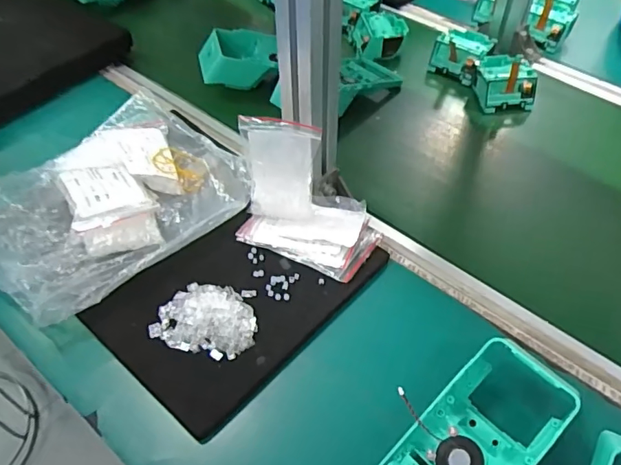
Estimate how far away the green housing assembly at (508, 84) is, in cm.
70.1
